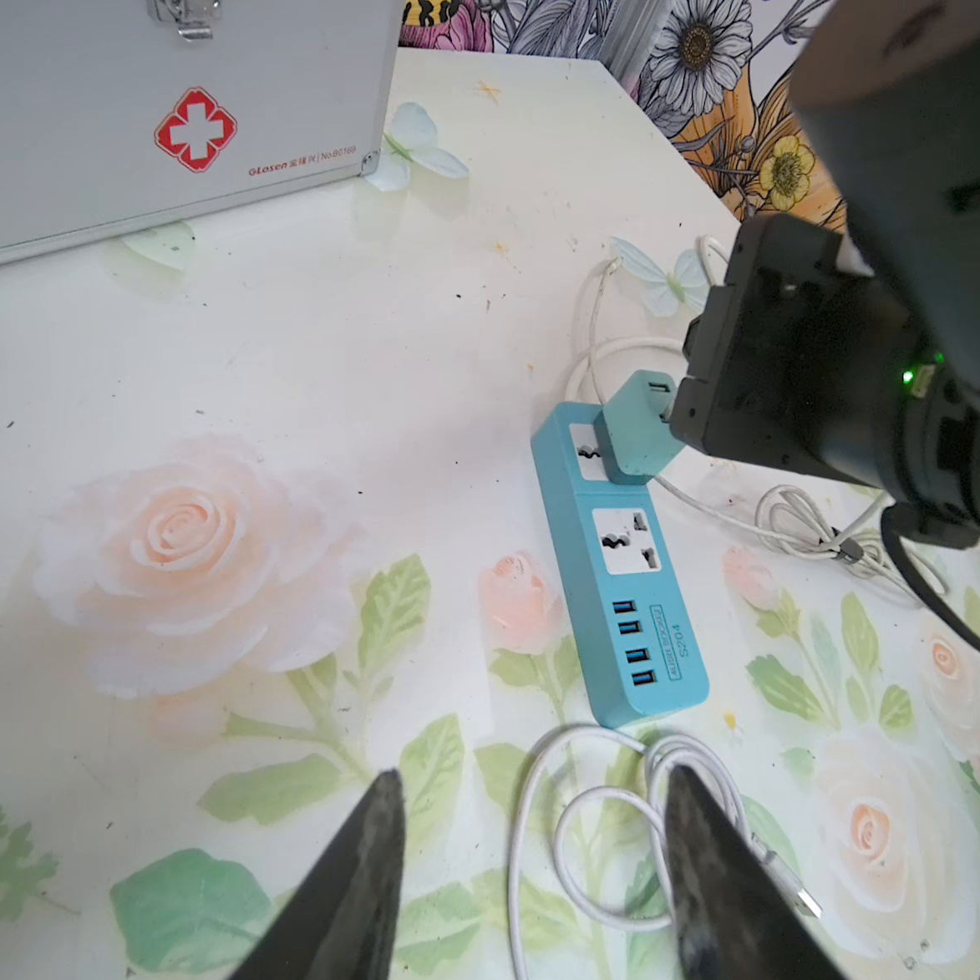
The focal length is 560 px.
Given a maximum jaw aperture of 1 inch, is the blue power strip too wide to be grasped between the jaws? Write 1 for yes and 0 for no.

1

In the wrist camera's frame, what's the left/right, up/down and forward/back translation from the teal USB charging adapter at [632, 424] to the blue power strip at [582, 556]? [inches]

left 1.0 inches, then down 2.5 inches, then back 0.0 inches

